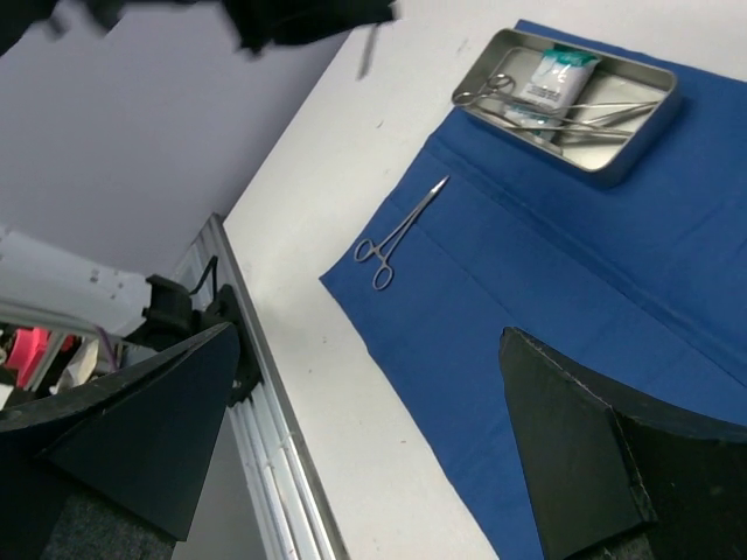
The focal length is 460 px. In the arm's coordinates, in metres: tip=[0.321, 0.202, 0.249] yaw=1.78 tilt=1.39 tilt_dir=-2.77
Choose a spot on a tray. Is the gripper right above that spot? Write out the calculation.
Tray: at (602, 162)
Spot straight below the gripper: (608, 419)
Gap right in the picture ≈ 0.036 m
Gap up in the picture ≈ 0.196 m
Picture right, in the arm's axes = (cos(yaw), sin(yaw)) = (cos(1.78), sin(1.78)) = (-0.208, 0.978)
Picture up, in the arm's axes = (-sin(yaw), cos(yaw)) = (-0.978, -0.208)
Move = gap right · picture right + gap up · picture up = 0.036 · (-0.208, 0.978) + 0.196 · (-0.978, -0.208) = (-0.199, -0.006) m
New position = tip + move = (0.321, 0.202) + (-0.199, -0.006) = (0.122, 0.196) m
Distance to move = √((-0.199)² + (-0.006)²) = 0.199 m
Lined up (within 0.02 m)? 0.199 ≥ 0.02, so no
